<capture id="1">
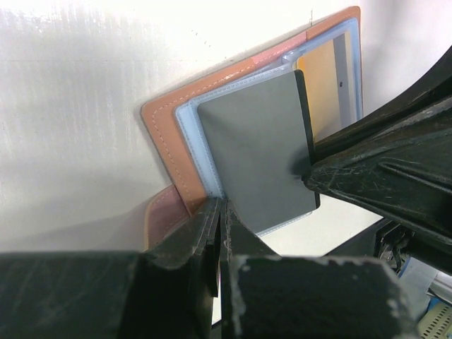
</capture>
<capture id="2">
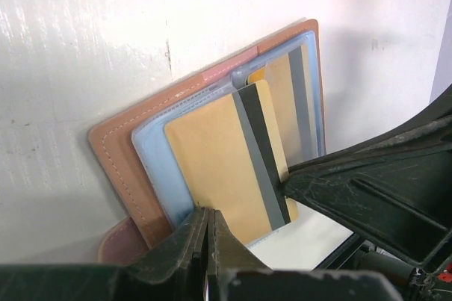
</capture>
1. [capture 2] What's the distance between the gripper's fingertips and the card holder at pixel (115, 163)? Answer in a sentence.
The gap between the jaw tips and the card holder at pixel (115, 163) is about 2.2 inches.
